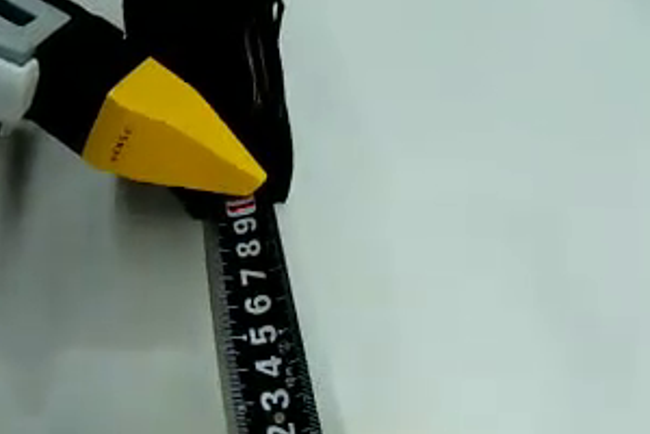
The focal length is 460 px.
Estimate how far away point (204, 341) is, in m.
0.147
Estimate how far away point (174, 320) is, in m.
0.151
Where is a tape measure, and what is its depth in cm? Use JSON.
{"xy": [271, 400], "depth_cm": 11.5}
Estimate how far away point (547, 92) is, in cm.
19.3
